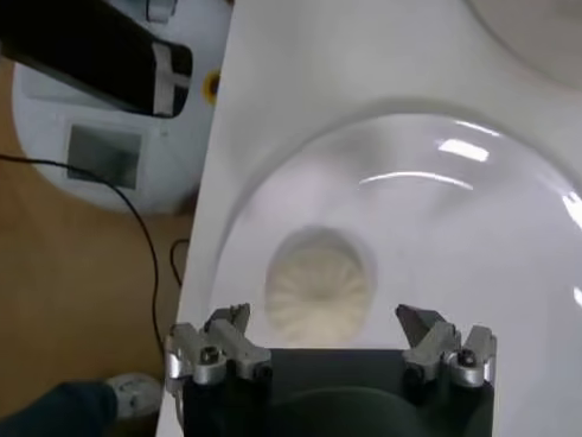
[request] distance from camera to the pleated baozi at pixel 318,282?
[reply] 27.9 cm
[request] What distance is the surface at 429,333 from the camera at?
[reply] 17.8 cm
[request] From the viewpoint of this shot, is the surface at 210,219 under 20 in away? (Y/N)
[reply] Y
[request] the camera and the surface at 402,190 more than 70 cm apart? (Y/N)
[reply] N
